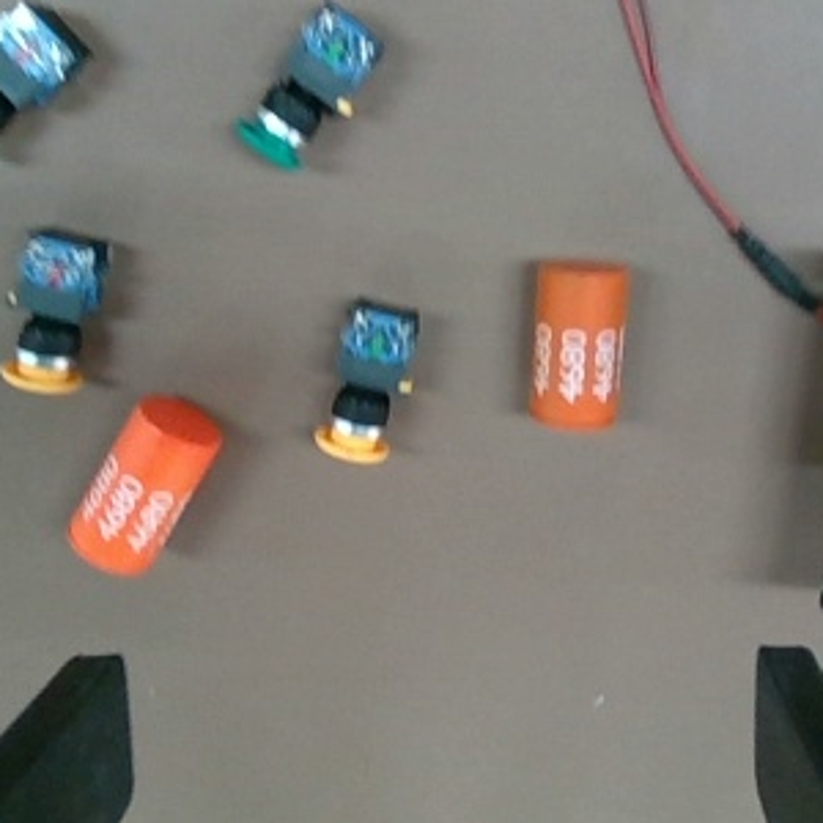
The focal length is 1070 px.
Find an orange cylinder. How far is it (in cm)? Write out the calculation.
Location: (163, 454)
Edges: (99, 565), (191, 403)
Size in pixels = sqrt((191 - 99)^2 + (565 - 403)^2) = 186 px
Actual size: about 9.1 cm
Distance from the camera = focal length * actual size / size in pixels = 1070 * 9.1 / 186 = 52.3 cm
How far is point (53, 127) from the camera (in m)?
0.532
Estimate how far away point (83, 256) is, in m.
0.518
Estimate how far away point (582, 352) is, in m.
0.516
